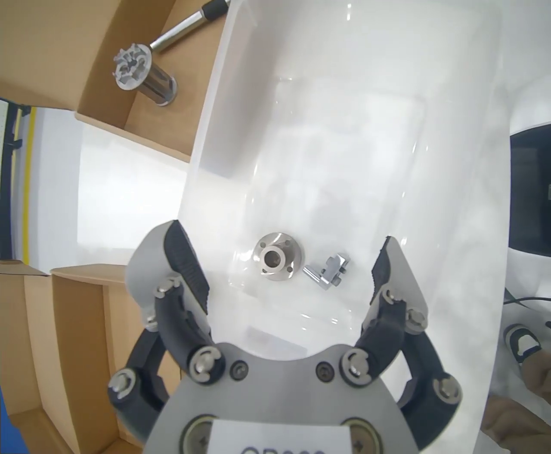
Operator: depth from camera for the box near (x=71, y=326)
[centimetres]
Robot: about 29 cm
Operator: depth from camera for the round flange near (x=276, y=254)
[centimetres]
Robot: about 24 cm
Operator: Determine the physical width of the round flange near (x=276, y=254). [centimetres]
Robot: about 5 cm
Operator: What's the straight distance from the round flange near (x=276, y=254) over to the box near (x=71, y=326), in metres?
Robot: about 0.34 m
